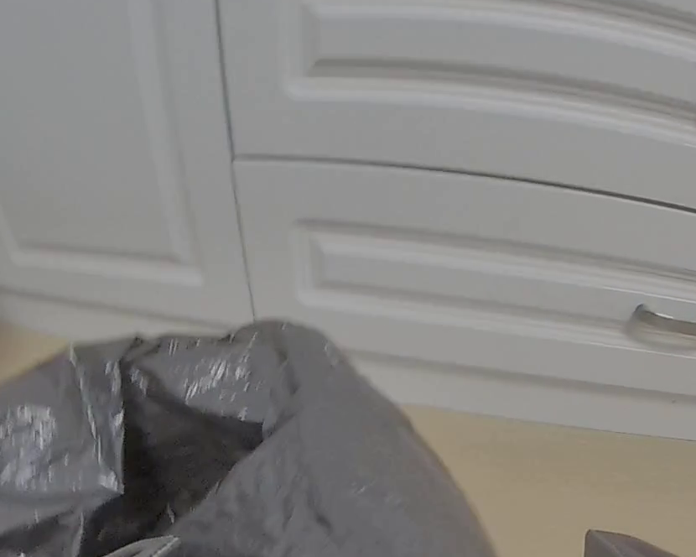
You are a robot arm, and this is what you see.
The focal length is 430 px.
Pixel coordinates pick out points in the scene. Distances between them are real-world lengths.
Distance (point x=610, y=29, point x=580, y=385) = 31 cm
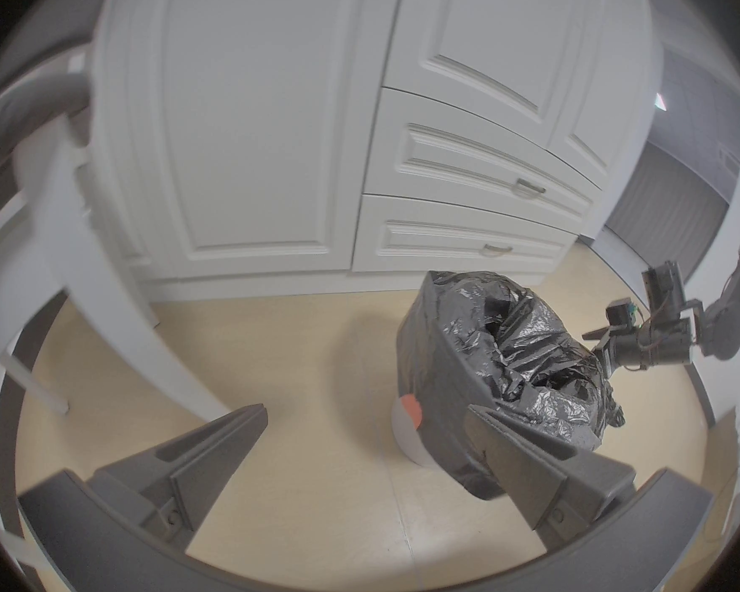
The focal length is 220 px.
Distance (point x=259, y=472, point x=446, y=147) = 63 cm
